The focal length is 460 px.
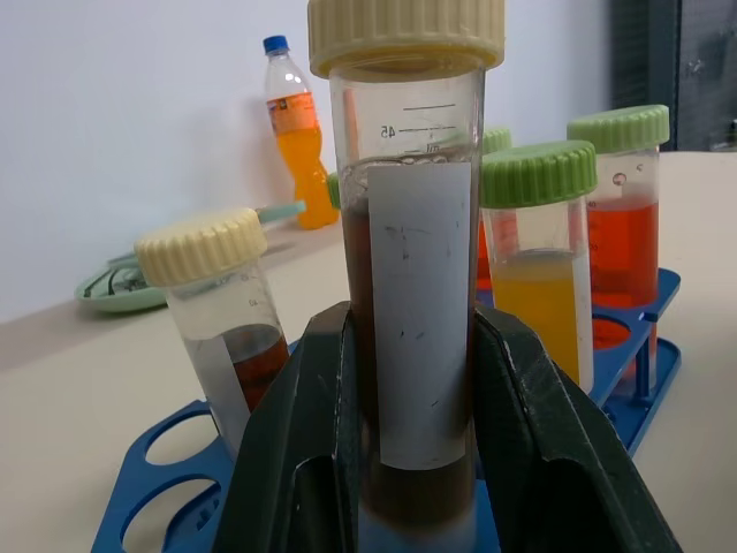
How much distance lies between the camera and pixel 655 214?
17.9cm

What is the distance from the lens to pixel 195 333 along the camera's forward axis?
5.23 inches

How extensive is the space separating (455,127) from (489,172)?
0.174ft

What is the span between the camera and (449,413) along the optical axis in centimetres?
8.3

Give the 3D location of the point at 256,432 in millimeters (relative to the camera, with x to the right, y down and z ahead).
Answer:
(-15, 21, 62)

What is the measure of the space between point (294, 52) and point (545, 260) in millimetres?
656

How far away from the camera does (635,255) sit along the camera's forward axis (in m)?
0.179

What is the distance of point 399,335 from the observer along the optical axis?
0.256 ft

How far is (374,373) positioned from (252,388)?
69 millimetres

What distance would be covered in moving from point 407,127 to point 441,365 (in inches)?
1.59

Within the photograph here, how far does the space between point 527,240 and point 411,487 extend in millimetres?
74

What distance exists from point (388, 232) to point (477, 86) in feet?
0.092

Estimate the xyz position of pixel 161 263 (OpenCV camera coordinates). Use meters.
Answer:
(-0.056, -0.005, 0.123)

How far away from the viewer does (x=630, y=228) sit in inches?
6.97

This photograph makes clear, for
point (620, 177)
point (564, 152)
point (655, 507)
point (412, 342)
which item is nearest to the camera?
point (655, 507)

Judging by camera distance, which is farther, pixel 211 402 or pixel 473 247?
pixel 211 402

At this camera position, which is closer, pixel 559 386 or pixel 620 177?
pixel 559 386

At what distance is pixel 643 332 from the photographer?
167mm

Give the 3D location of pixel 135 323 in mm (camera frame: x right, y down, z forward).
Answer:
(-223, 41, 432)

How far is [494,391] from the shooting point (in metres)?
0.073

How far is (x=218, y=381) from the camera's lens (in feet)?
0.452

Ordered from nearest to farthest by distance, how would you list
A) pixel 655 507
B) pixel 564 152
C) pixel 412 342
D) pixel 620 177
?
1. pixel 655 507
2. pixel 412 342
3. pixel 564 152
4. pixel 620 177

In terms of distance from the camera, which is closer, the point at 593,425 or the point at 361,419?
the point at 593,425
